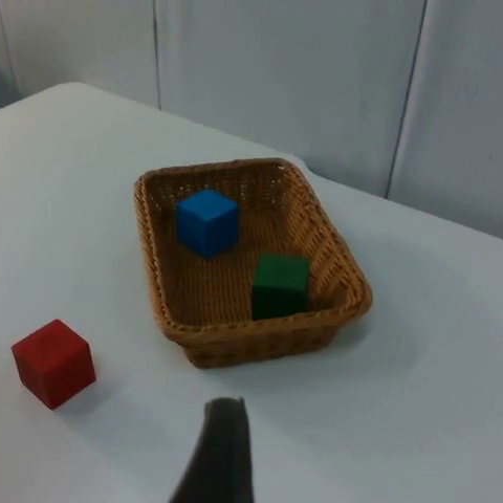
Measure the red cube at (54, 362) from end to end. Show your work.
Real span: about 6.5 cm
Endpoints: (34, 332), (75, 393)
Apparent span = sqrt((75 - 34)^2 + (393 - 332)^2) = 73 px
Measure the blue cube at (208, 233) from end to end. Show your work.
Real span: about 7.8 cm
Endpoints: (208, 190), (208, 258)
Apparent span = 258 - 190 = 68 px
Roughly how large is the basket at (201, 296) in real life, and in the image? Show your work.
Real span: about 19.6 cm
Endpoints: (147, 276), (343, 241)
Apparent span = sqrt((343 - 147)^2 + (276 - 241)^2) = 199 px
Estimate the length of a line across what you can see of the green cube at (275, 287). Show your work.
Real span: about 4.9 cm
Endpoints: (253, 287), (307, 287)
Apparent span = 307 - 253 = 54 px
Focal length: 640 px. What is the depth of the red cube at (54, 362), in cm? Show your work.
Depth = focal length * real span / apparent span = 640 * 6.5 / 73 = 57.0 cm
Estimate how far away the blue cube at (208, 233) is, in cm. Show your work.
Depth = focal length * real span / apparent span = 640 * 7.8 / 68 = 73.4 cm
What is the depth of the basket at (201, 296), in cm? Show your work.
Depth = focal length * real span / apparent span = 640 * 19.6 / 199 = 63.0 cm
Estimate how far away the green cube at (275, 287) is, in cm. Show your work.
Depth = focal length * real span / apparent span = 640 * 4.9 / 54 = 58.1 cm
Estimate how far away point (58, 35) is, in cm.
110.7
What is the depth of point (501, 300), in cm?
65.3
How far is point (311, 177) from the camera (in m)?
0.853
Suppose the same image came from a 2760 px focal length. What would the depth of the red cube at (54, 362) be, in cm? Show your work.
Depth = focal length * real span / apparent span = 2760 * 6.5 / 73 = 245.8 cm
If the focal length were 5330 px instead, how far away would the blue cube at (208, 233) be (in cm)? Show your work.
Depth = focal length * real span / apparent span = 5330 * 7.8 / 68 = 611.4 cm
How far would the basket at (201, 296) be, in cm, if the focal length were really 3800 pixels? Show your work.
Depth = focal length * real span / apparent span = 3800 * 19.6 / 199 = 374.3 cm
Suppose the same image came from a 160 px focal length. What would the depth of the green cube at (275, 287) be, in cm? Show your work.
Depth = focal length * real span / apparent span = 160 * 4.9 / 54 = 14.5 cm
